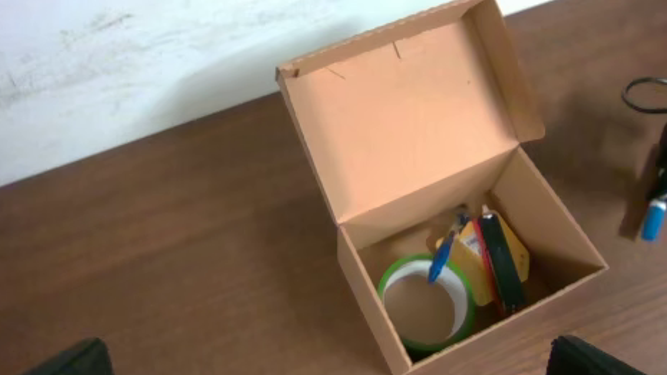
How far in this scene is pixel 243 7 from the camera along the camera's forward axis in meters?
0.471

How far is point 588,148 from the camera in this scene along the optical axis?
0.555 m

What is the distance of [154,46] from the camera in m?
0.469

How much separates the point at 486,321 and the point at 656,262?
0.653ft

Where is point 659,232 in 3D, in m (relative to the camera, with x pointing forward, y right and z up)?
(0.505, 0.358, -0.049)

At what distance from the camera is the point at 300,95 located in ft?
1.320

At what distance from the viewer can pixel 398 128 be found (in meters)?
0.418

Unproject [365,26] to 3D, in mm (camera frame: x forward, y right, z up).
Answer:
(563, 38, 193)

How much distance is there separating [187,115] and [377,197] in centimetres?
29.3

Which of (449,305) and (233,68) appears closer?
(449,305)

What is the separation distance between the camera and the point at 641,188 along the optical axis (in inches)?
20.82

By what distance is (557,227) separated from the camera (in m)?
0.426

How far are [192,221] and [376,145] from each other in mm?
239

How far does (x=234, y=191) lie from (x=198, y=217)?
50mm

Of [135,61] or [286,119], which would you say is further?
[286,119]

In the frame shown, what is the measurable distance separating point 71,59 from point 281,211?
0.258 meters

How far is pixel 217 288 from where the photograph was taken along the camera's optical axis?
49.1cm

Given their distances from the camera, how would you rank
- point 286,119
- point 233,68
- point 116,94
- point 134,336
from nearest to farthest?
1. point 134,336
2. point 116,94
3. point 233,68
4. point 286,119

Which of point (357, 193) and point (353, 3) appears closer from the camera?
point (357, 193)

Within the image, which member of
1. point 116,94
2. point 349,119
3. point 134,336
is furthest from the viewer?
point 116,94

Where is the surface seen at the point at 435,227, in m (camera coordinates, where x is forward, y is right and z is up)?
(0.510, 0.112, -0.044)

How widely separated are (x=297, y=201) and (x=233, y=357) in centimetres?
17.9

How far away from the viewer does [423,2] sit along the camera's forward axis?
566 millimetres
